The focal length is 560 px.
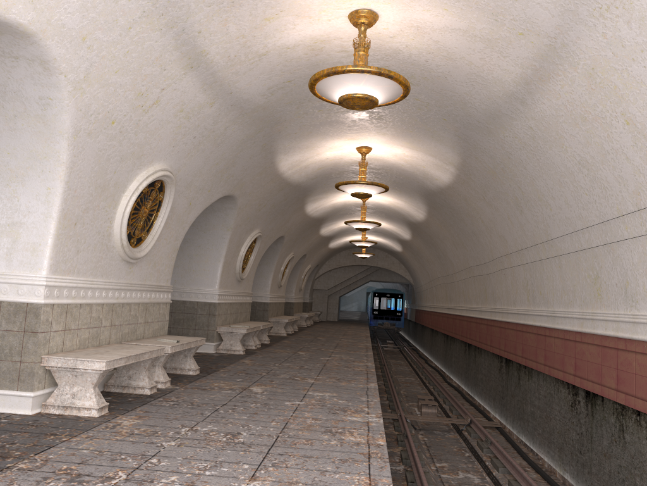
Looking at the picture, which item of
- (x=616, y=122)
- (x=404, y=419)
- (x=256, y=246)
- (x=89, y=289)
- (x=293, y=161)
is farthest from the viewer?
(x=256, y=246)

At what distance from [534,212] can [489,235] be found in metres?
2.82

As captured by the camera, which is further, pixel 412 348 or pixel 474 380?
pixel 412 348

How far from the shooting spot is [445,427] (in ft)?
35.6

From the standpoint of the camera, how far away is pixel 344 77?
5194 mm

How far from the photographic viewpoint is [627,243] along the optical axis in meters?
5.62

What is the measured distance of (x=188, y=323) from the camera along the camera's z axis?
1100cm

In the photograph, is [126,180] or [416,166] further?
[416,166]

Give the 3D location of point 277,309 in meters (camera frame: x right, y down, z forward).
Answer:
(-1.54, 2.19, 18.56)

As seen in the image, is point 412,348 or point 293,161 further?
point 412,348

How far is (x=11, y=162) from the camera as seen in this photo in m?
5.00

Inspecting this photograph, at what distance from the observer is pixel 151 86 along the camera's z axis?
17.7 feet

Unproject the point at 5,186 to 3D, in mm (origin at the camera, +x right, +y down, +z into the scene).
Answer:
(-2884, -507, 5079)

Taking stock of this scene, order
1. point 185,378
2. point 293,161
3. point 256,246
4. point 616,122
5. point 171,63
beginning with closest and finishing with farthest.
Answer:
point 616,122, point 171,63, point 185,378, point 293,161, point 256,246

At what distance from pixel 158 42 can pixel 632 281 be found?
5080 millimetres

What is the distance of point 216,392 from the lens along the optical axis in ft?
21.7

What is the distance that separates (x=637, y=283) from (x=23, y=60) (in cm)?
579

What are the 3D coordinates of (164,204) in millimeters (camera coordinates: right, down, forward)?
(-2041, -499, 7196)

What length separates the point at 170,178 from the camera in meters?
6.88

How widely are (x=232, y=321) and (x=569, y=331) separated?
285 inches

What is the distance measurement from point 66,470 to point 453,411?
9347mm

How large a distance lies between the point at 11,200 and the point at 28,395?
176 cm

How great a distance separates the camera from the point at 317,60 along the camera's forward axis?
657 cm
